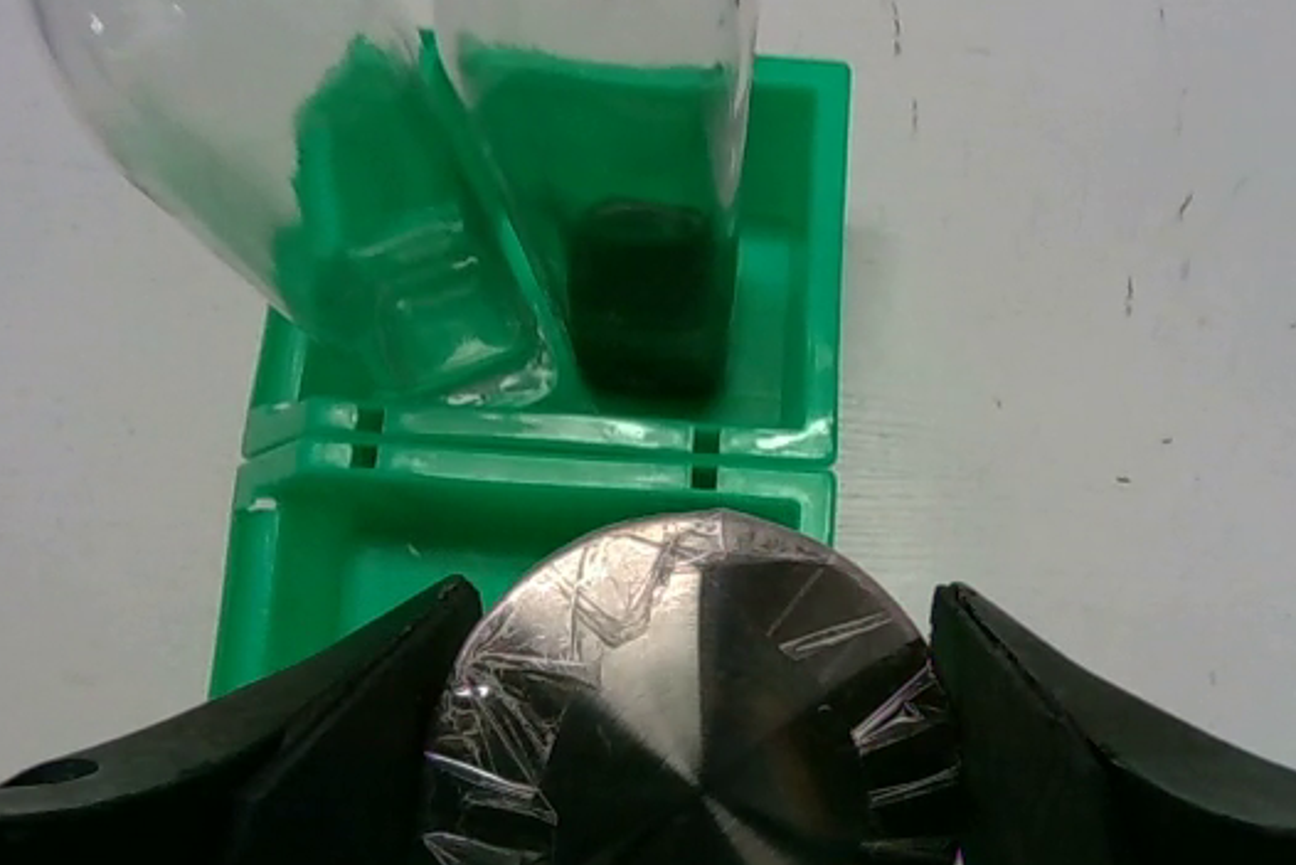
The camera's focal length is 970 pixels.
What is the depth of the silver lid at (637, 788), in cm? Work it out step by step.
Physical size ≈ 6.2 cm
Edge pixels: (433, 783), (952, 797)
Size in pixels = sqrt((952 - 433)^2 + (797 - 783)^2) = 519 px
Depth = focal length * physical size / size in pixels = 970 * 6.2 / 519 = 11.6 cm
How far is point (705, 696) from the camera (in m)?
0.113
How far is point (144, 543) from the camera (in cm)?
32.2
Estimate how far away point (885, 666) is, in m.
0.117
